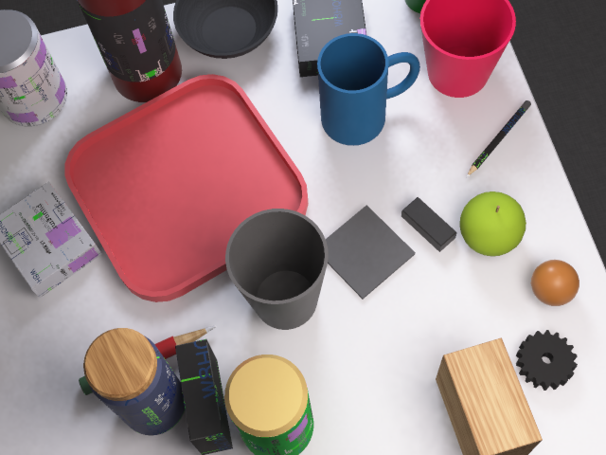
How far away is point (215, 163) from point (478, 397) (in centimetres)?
36.2

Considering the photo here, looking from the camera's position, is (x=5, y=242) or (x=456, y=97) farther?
(x=456, y=97)

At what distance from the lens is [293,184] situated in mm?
928

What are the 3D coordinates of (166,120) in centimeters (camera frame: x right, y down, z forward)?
(-14.4, -11.2, 96.6)

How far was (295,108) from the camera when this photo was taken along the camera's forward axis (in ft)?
3.173

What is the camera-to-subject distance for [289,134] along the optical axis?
955 millimetres

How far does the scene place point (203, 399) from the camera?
2.552 ft

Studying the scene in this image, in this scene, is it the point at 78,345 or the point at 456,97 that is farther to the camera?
the point at 456,97

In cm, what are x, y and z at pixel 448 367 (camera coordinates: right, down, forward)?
(12.0, 11.5, 76.6)

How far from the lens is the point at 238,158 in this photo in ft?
3.095

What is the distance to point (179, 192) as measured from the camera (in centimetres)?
93.1

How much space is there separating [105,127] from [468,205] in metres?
0.378

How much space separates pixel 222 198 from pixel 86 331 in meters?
0.186

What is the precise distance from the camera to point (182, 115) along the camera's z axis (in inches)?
38.09

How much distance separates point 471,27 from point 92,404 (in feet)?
1.745

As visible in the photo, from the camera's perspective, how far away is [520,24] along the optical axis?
178.3 cm

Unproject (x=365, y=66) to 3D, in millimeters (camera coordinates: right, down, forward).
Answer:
(62, -160, 923)

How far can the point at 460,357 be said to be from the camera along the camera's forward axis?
2.521 ft

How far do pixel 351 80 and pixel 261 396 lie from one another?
37.3cm

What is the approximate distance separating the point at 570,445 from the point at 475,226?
0.687 feet

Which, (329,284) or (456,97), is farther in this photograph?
(456,97)
